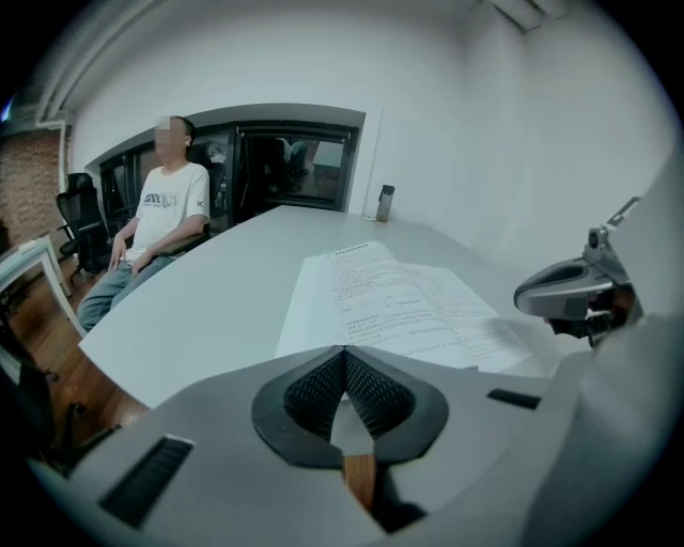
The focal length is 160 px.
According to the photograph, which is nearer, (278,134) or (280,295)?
(280,295)

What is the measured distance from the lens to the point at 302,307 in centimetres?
19.5

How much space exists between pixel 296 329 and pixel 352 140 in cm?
123.4

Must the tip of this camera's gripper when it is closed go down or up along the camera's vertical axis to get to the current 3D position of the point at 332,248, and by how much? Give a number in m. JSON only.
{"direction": "up", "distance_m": 0.107}

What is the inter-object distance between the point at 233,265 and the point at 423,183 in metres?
1.081

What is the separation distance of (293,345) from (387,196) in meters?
0.844

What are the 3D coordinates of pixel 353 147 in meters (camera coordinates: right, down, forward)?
(0.071, -0.832, 0.938)

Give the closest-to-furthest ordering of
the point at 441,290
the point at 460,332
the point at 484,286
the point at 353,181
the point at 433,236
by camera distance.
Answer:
1. the point at 460,332
2. the point at 441,290
3. the point at 484,286
4. the point at 433,236
5. the point at 353,181

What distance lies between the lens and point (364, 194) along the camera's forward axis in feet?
2.953

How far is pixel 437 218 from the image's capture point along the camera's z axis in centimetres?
95.8

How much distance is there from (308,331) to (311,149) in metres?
1.311

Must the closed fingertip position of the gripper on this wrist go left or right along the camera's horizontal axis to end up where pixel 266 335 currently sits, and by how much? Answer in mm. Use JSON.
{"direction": "left", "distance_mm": 86}

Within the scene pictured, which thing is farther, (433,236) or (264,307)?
(433,236)

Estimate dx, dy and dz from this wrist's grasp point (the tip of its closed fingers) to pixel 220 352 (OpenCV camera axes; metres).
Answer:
(-0.123, 0.024, 0.012)

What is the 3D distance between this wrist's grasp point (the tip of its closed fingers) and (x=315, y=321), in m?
0.077

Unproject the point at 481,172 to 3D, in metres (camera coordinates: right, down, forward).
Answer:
(0.721, -0.511, 0.606)

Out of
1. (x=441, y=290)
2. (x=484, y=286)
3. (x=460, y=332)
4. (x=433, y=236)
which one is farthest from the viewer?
(x=433, y=236)

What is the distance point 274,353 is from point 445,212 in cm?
112.6

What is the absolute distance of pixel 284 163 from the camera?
107.8cm

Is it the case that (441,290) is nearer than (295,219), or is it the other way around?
(441,290)

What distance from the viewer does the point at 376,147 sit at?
784mm

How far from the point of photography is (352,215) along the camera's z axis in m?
0.879

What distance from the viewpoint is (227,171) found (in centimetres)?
96.7

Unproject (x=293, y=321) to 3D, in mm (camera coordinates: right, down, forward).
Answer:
(-56, 57, 174)

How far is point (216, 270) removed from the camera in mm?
233

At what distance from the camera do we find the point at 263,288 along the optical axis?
216mm

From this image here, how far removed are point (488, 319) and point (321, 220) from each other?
0.620 metres
